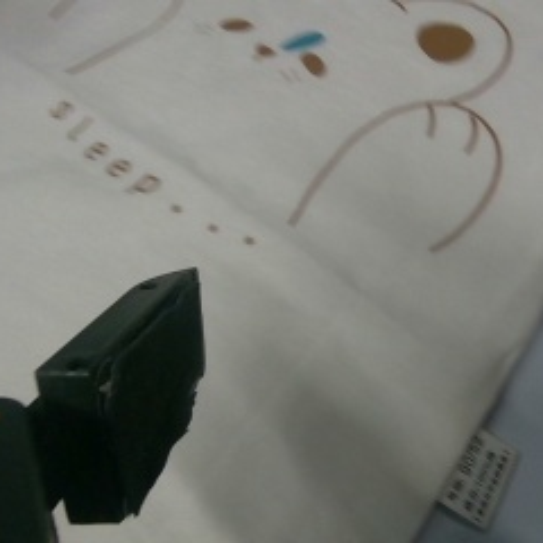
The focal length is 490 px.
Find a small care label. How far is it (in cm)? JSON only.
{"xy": [478, 483], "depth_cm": 11.2}
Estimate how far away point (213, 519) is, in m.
0.11
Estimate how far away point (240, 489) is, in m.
0.12
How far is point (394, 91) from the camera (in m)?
0.17
